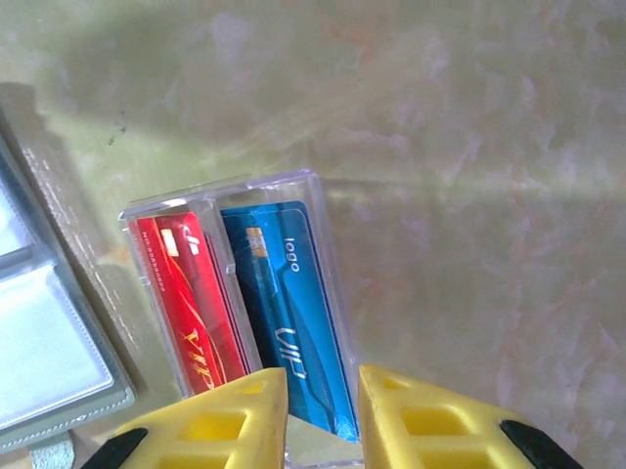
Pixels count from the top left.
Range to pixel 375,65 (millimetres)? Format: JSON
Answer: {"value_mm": 165}
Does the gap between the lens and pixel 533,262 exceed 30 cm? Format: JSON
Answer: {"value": false}
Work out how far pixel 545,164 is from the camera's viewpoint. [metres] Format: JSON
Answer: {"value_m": 0.179}
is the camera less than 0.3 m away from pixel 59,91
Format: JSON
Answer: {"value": true}
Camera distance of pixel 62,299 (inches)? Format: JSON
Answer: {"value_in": 6.6}
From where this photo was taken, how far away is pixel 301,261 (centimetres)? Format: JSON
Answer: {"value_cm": 12.3}
